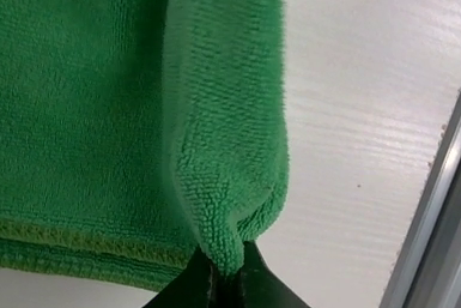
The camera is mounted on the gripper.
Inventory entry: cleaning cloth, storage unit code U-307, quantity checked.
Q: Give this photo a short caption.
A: Gripper pinching a green towel
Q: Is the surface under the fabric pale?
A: Yes, the surface is whitish.
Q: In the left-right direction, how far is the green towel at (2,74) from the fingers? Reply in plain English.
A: 6.6 centimeters to the left or so.
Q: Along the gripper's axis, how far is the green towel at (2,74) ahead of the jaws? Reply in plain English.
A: Estimated 3.1 centimeters.
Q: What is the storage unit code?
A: U-307
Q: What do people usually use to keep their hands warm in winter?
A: Gloves or mittens
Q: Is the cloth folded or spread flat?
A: It is folded over, with layered edges showing.
